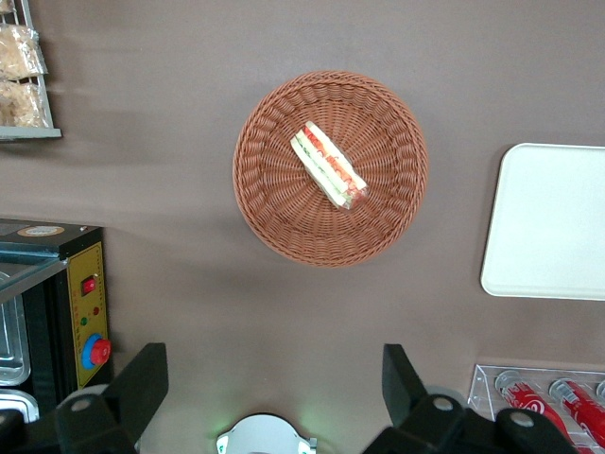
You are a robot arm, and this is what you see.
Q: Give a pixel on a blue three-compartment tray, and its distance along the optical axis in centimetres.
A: blue three-compartment tray not found
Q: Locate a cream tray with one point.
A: (554,222)
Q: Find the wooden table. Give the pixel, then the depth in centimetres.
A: not found
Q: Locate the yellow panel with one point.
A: (85,302)
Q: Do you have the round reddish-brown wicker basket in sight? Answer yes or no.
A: yes
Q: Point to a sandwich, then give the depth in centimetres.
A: (328,165), 50.8 cm
